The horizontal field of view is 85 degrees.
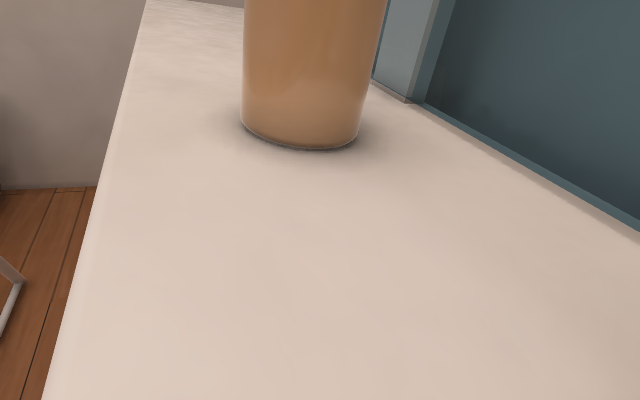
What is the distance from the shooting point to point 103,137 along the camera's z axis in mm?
1775

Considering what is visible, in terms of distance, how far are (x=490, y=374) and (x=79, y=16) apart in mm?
1932

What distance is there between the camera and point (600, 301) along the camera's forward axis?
19.7 centimetres

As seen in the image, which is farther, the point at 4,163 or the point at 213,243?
the point at 4,163

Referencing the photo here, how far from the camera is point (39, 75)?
1.545 m

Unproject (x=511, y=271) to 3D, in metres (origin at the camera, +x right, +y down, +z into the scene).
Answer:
(0.115, 0.043, 0.208)

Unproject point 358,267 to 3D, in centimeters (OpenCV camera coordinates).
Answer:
(2.1, 3.7, 19.0)

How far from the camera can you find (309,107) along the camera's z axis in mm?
288

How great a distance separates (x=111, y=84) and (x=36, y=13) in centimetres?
35.9

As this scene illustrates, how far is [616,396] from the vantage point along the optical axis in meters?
0.146

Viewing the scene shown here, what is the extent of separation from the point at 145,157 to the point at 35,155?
1939mm

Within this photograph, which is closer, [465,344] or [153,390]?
[153,390]

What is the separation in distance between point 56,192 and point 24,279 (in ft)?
2.191

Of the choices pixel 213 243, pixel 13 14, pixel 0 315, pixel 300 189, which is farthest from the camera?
pixel 13 14

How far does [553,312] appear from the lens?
0.184 metres

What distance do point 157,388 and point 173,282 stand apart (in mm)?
50

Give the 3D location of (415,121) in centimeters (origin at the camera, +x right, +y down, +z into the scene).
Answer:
(12.1, -10.0, 44.2)

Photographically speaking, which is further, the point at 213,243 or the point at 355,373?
the point at 213,243

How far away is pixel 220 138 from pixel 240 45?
0.479 meters

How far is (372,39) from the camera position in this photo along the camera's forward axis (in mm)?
285

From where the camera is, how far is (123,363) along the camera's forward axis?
12.6cm

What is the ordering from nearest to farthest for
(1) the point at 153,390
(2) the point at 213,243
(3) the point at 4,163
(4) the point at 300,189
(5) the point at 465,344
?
(1) the point at 153,390 < (5) the point at 465,344 < (2) the point at 213,243 < (4) the point at 300,189 < (3) the point at 4,163

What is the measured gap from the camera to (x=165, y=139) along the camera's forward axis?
0.937 feet
